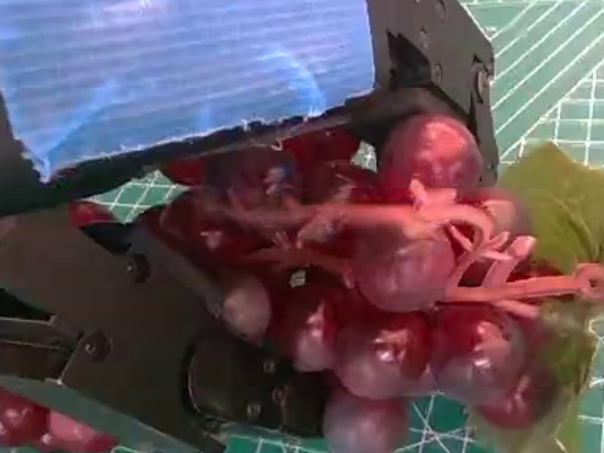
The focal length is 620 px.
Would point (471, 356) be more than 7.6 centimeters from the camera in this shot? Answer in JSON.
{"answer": true}
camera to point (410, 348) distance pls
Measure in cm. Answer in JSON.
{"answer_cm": 9.8}
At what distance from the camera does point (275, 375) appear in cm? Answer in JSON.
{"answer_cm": 10.5}
